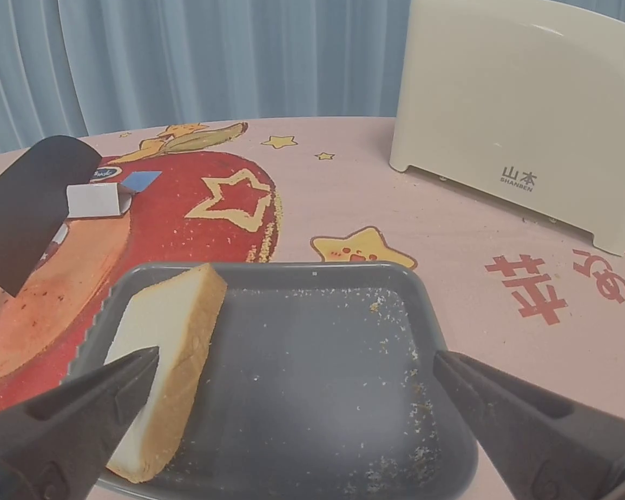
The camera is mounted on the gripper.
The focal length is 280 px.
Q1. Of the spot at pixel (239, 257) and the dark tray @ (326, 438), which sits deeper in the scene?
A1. the spot at pixel (239, 257)

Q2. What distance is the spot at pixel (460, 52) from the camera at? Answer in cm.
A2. approximately 16.0 cm

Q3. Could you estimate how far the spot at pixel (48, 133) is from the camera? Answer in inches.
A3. approximately 31.3 in

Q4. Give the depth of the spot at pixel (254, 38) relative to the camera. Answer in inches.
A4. approximately 25.9 in

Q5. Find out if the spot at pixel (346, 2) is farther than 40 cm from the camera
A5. yep

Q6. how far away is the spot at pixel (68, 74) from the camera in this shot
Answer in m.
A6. approximately 0.654 m

